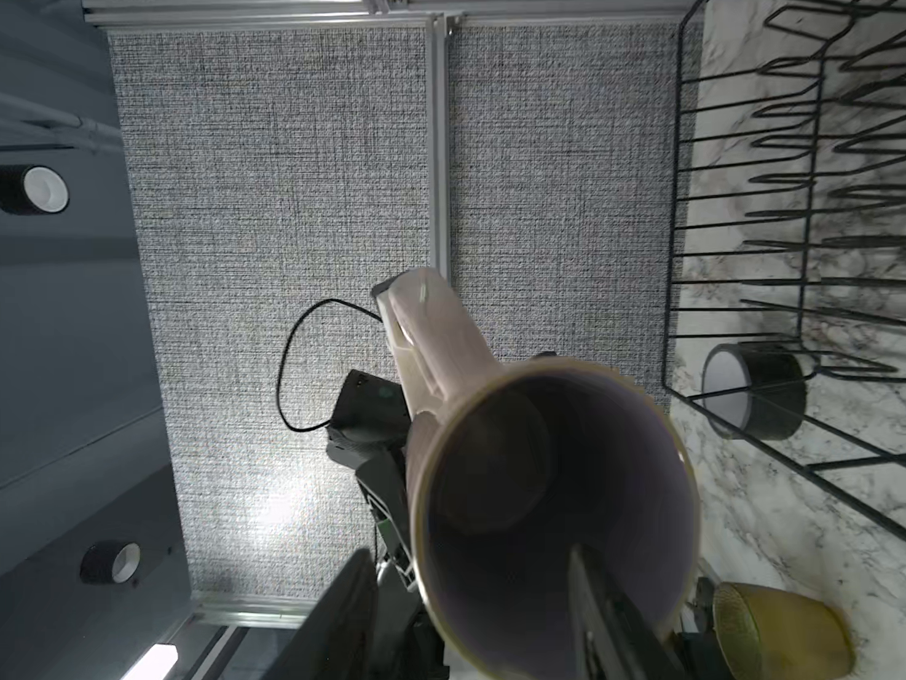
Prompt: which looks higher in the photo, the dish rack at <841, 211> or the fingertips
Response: the dish rack at <841, 211>

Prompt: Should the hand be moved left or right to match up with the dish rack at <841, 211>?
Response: right

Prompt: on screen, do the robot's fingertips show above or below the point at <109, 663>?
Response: above

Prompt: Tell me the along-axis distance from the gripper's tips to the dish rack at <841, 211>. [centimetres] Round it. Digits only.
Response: 31

